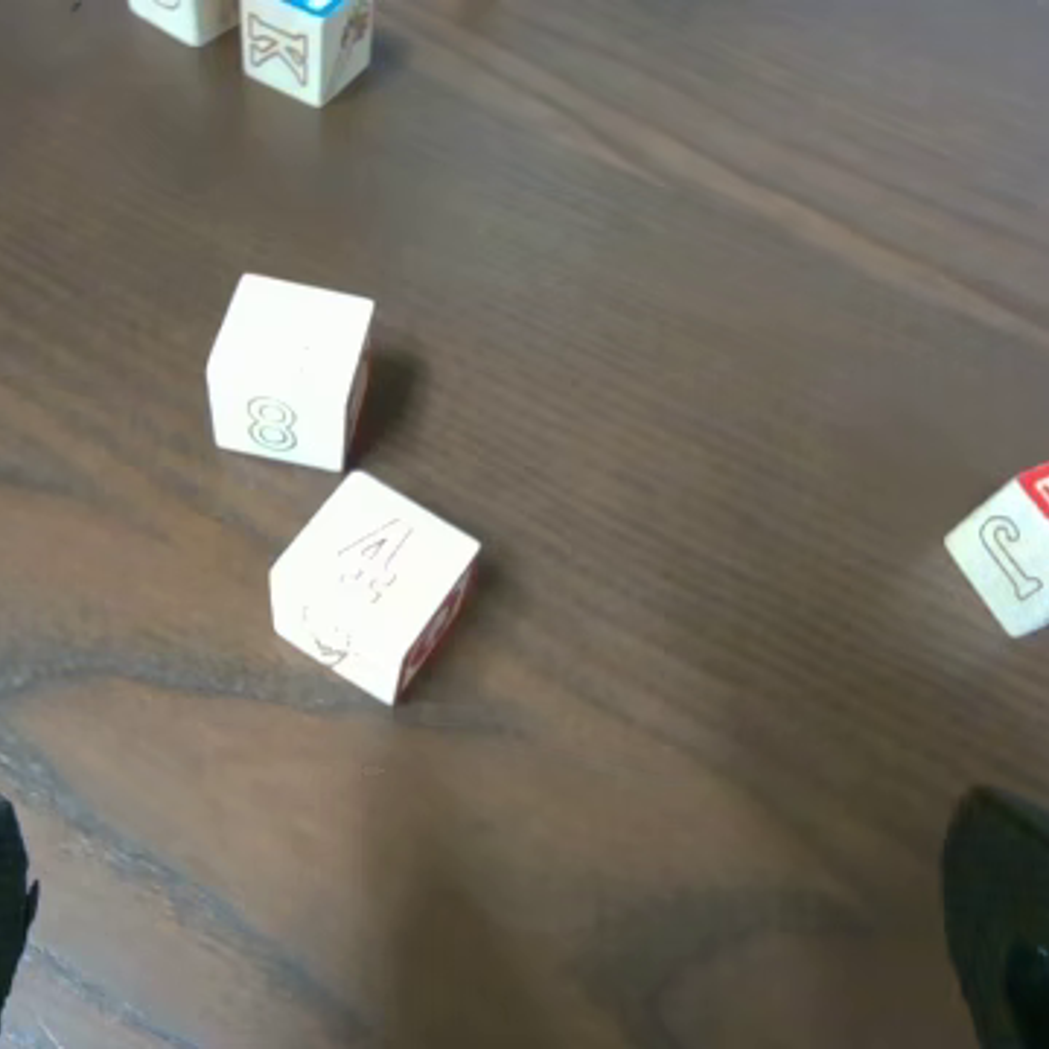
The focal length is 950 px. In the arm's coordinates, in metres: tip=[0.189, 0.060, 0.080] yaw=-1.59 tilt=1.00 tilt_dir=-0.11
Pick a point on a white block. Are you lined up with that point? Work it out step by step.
White block: pixel (371, 578)
Going straight down, the gripper lands at: (401, 976)
Error right in the image ≈ -0.011 m
Error up in the image ≈ 0.063 m
Image right, in the arm's axes = (cos(yaw), sin(yaw)) = (cos(-1.59), sin(-1.59)) = (-0.019, -1.000)
Image up, in the arm's axes = (-sin(yaw), cos(yaw)) = (1.000, -0.019)
Move = error right × image right + error up × image up = -0.011 × (-0.019, -1.000) + 0.063 × (1.000, -0.019) = (0.063, 0.010) m
New position = tip + move = (0.189, 0.060) + (0.063, 0.010) = (0.252, 0.070) m
Distance to move = √(0.063² + 0.010²) = 0.064 m
Lined up (within 0.02 m)? 0.064 ≥ 0.02, so no
